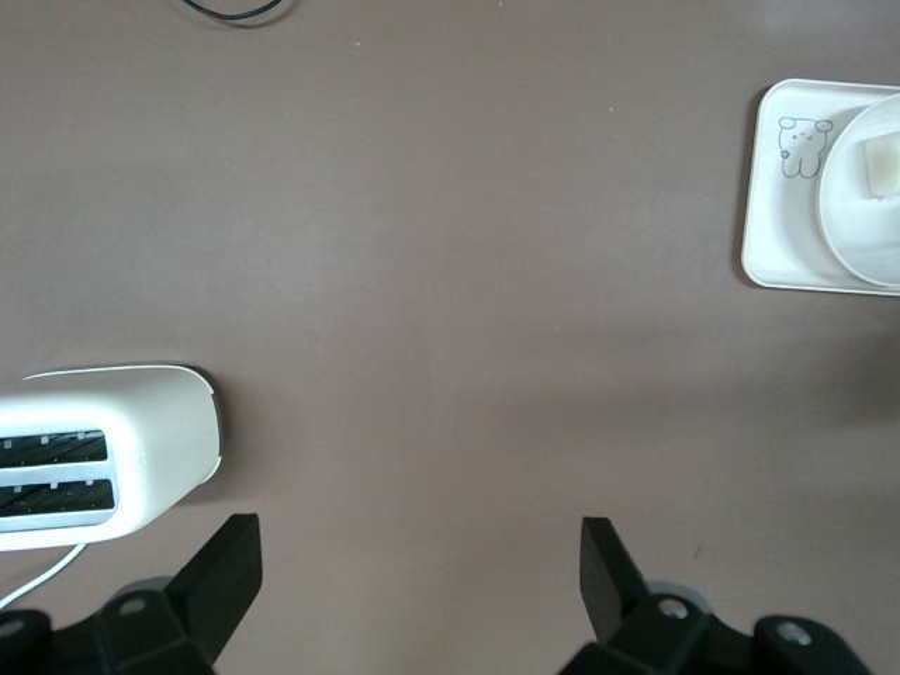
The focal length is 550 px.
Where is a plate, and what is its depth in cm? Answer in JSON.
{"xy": [858, 225], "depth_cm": 60.2}
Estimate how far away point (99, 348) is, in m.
0.590
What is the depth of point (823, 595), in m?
0.647
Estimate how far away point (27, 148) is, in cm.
56.7
